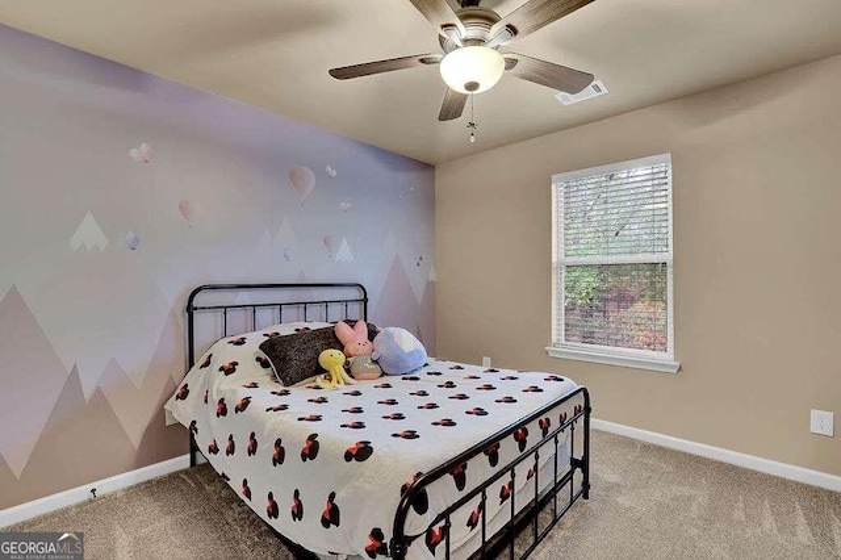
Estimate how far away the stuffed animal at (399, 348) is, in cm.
252.9
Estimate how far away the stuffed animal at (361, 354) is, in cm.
255.1
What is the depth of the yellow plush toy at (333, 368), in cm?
236.3
